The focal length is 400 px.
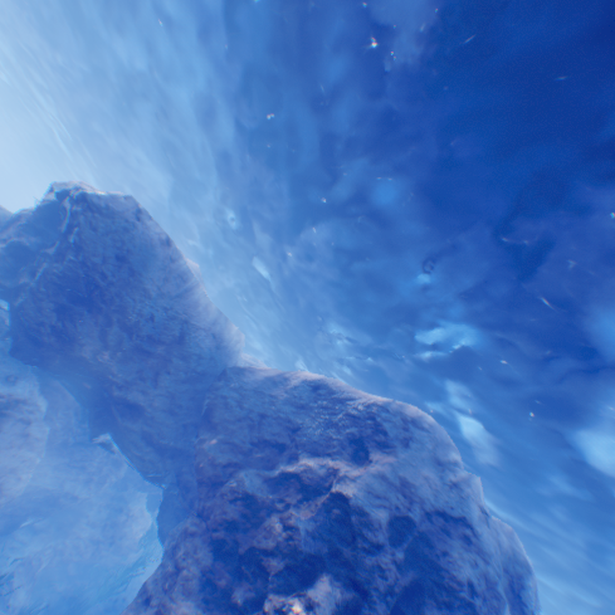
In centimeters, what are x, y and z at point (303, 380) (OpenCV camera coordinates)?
(-7, 170, 923)

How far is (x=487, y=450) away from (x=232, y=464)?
8.53 m

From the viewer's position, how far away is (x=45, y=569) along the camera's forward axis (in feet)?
43.4

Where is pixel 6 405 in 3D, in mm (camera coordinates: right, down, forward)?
(-6127, 2027, 8401)

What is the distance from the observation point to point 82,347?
8463 millimetres

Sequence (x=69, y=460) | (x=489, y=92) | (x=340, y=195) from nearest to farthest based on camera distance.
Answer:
1. (x=489, y=92)
2. (x=340, y=195)
3. (x=69, y=460)

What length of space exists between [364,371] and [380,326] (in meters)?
3.38

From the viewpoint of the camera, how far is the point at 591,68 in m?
5.25

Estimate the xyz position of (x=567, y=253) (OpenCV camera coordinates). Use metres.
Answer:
(4.52, -0.93, 6.85)

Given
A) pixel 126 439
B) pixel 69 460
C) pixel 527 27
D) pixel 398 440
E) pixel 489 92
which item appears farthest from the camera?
pixel 69 460

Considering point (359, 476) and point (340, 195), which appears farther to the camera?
point (340, 195)

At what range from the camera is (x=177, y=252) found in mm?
8956

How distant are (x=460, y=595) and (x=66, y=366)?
8.86m

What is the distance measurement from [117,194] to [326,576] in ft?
27.1

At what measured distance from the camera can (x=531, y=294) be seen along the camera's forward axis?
310 inches

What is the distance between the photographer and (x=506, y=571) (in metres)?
6.97

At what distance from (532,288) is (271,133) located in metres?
7.70

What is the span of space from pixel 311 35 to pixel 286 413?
25.4 ft

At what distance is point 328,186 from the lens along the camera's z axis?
10626mm

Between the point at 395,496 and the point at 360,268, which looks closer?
the point at 395,496

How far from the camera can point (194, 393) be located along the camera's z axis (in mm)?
9433

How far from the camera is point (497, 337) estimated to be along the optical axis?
9217 mm

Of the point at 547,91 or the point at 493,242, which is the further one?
the point at 493,242
